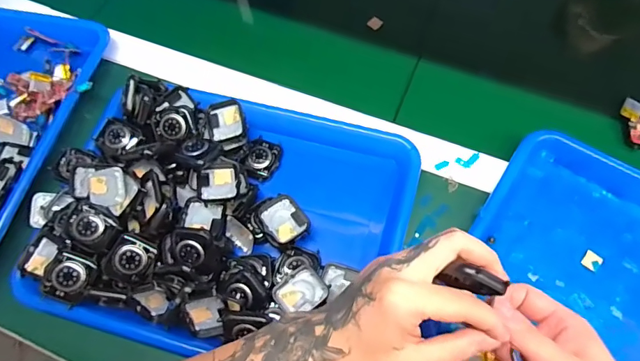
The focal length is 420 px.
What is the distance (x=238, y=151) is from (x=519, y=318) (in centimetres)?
29.0

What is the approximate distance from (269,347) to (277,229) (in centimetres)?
12.2

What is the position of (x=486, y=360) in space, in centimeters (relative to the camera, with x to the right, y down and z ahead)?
(11.1, 12.0, 26.7)

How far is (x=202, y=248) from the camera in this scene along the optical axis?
36.4cm

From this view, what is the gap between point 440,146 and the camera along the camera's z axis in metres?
0.443

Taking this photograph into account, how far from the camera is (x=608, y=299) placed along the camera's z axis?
35.8cm

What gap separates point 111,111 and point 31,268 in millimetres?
170

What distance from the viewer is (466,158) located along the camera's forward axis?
0.433 metres

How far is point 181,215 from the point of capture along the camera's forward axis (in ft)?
1.260

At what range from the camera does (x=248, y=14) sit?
982 mm

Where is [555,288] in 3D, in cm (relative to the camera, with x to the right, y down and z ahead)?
(21.2, 9.7, 36.3)

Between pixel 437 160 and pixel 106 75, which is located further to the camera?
pixel 106 75

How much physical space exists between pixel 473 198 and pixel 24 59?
0.543 m

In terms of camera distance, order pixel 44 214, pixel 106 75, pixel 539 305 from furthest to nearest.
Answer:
1. pixel 106 75
2. pixel 44 214
3. pixel 539 305

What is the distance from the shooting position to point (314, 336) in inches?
10.90

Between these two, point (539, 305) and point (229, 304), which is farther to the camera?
point (229, 304)

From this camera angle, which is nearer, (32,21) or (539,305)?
(539,305)

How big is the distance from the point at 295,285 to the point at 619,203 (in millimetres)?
315

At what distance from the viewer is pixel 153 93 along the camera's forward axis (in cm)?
44.0

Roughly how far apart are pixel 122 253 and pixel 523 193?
1.238ft

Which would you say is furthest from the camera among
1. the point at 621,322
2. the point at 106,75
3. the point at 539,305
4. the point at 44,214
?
the point at 106,75

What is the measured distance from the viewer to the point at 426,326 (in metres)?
0.268

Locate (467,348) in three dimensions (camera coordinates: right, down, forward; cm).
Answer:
(9.3, 10.7, 25.6)
